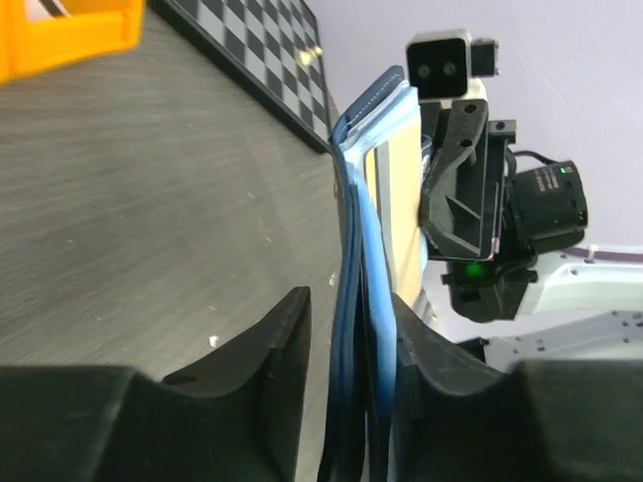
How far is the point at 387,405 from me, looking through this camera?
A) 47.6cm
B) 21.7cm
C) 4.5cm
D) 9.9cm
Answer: D
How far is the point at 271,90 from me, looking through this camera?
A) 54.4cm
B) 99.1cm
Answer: A
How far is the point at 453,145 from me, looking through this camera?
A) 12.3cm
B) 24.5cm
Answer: B
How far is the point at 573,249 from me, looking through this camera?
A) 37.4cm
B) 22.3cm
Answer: A
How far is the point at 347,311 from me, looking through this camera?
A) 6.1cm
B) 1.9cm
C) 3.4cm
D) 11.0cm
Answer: D
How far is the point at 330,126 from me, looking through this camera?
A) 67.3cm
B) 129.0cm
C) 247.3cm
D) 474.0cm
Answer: A
